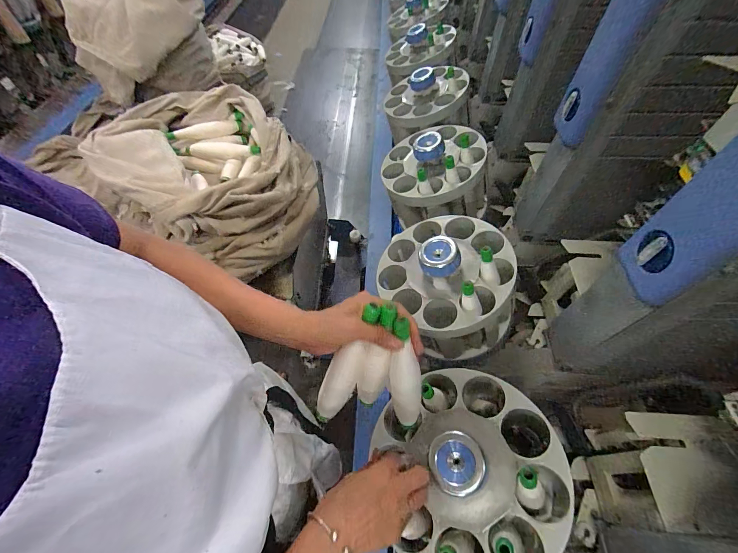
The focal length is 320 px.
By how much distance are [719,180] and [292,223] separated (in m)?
0.716

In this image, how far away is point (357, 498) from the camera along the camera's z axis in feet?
1.036

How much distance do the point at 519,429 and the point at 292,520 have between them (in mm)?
301

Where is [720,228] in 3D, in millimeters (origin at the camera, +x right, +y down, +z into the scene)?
(347, -48, 314)

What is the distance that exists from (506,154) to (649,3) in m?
0.507

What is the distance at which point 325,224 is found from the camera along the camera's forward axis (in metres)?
1.422

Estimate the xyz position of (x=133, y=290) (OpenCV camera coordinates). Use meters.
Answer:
(-0.166, 0.010, 0.225)

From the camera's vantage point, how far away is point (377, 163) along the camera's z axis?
6.113ft

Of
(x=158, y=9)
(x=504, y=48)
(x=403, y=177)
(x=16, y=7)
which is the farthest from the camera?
(x=16, y=7)

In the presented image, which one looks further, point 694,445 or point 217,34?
point 217,34

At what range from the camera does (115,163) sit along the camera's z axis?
67.9cm

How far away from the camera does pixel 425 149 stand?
737 millimetres

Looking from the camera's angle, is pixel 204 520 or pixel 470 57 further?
pixel 470 57

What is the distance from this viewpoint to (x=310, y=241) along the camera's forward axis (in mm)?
1296

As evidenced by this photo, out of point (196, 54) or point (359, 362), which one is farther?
point (196, 54)

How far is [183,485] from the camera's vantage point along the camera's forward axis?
185 millimetres

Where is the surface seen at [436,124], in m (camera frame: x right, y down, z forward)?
(0.180, -0.408, 0.854)

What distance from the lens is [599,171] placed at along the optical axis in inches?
23.66

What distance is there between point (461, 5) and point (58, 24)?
5.770 ft

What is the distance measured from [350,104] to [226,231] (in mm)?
1862

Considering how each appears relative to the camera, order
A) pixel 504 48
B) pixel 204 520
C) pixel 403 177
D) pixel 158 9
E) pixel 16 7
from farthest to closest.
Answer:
pixel 16 7 → pixel 158 9 → pixel 504 48 → pixel 403 177 → pixel 204 520

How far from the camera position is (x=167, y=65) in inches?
53.13

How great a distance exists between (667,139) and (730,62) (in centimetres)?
15.4
